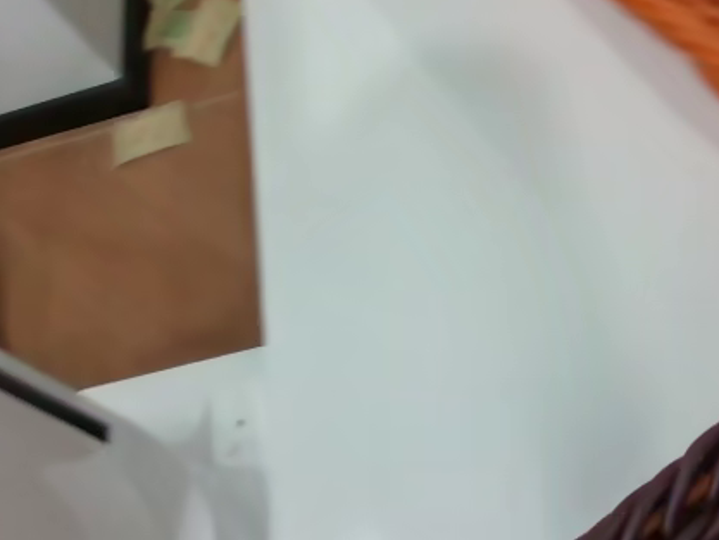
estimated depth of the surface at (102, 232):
1.280 meters.
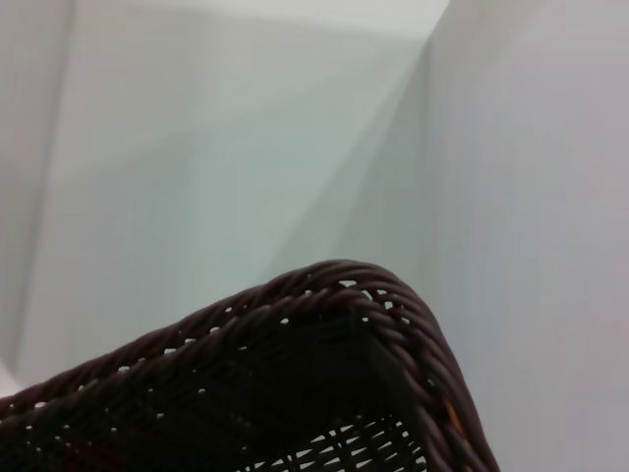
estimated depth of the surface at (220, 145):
1.150 meters.
